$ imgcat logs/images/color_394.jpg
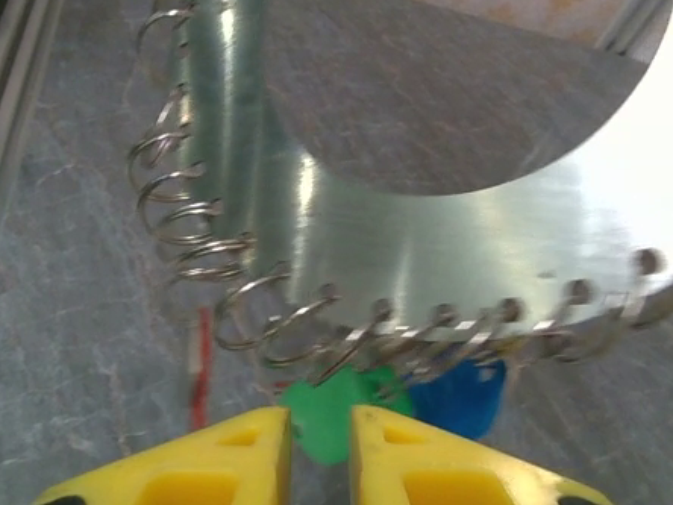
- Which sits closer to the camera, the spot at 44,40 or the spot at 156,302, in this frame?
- the spot at 156,302
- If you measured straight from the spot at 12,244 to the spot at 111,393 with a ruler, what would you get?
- around 3.5 in
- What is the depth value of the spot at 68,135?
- around 13.0 in
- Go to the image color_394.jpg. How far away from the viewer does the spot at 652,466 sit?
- around 12.6 in
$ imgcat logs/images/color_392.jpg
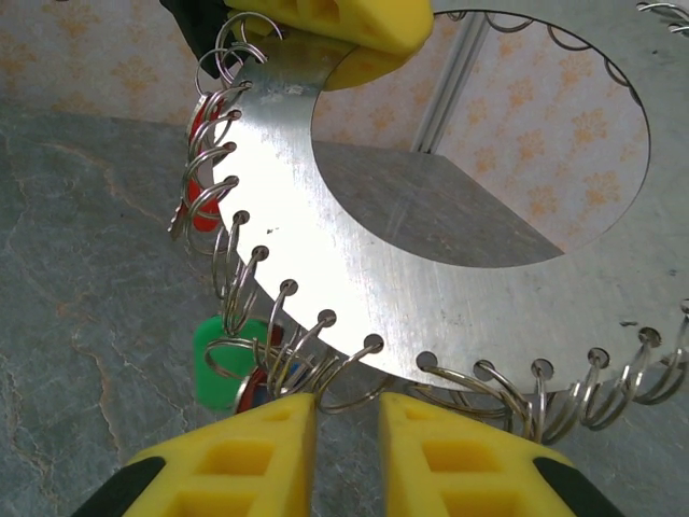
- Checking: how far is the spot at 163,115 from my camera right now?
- around 25.2 in
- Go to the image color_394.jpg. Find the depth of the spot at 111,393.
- around 9.6 in
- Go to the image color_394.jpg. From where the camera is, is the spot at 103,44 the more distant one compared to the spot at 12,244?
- yes
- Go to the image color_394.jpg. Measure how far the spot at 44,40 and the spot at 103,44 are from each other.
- around 1.5 in
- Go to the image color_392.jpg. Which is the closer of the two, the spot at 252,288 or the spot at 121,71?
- the spot at 252,288
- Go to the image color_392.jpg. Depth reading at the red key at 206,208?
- around 4.5 in
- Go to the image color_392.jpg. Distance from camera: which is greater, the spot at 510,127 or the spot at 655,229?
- the spot at 510,127
